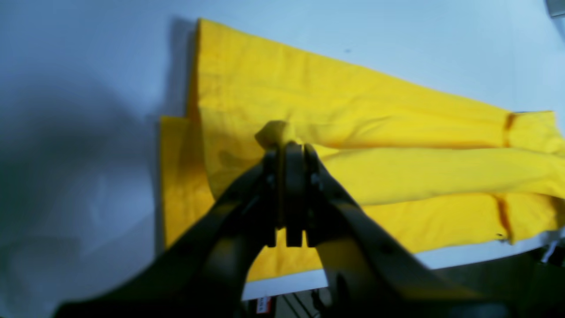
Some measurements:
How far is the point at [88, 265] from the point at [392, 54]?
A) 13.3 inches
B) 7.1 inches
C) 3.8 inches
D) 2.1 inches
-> A
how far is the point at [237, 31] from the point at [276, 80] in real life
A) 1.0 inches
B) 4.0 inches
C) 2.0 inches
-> C
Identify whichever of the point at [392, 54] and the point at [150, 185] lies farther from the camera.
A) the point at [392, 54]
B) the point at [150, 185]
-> A
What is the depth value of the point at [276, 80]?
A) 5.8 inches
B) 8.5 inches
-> B
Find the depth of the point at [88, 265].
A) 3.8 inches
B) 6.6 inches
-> B
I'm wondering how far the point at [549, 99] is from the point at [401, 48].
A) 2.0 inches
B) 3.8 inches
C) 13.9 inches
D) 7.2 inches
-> C
